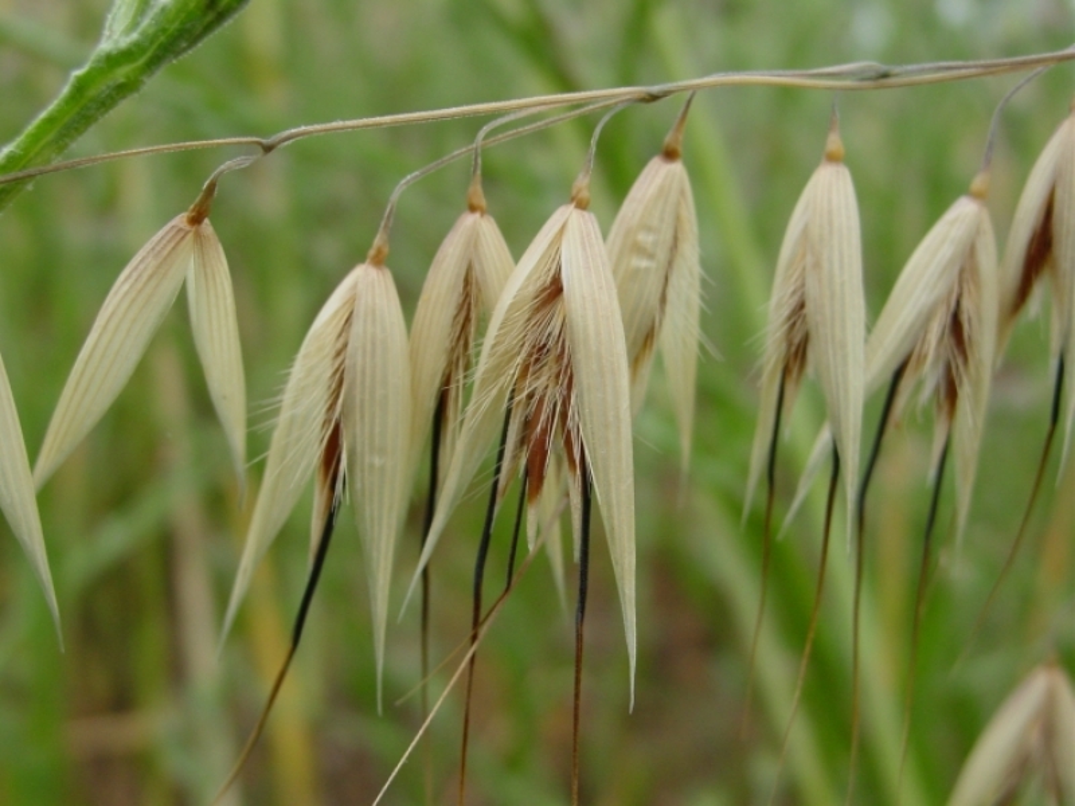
the dry straw colored husk located at [558, 386] z distance from camera: 70 mm.
lens-to-spot at pixel [433, 327] distance: 75 mm.
3D dist the dry straw colored husk located at [558, 386] to the spot at pixel [433, 327]: 9 mm.
the spot at pixel [664, 270] depth from viewpoint: 77 mm.
distance between the spot at pixel [898, 336] and the spot at pixel [948, 437]: 8 mm.
lens-to-spot at pixel [948, 437] distance: 82 mm.
the spot at pixel [898, 336] camera range: 78 mm.
